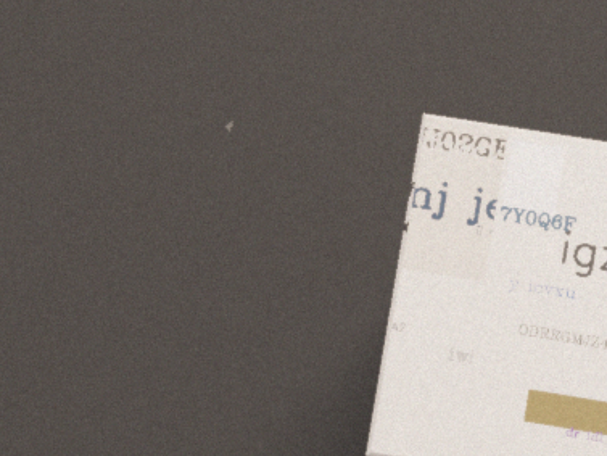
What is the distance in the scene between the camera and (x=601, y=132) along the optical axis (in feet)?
1.938

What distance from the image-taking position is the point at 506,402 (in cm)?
38.2

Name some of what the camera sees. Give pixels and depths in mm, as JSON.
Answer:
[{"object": "box", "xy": [562, 331], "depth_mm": 384}]

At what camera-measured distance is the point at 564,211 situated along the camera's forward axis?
38.8cm

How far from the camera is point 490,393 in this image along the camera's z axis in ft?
1.256

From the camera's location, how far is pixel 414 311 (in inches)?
15.21

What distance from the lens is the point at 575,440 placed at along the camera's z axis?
0.380m
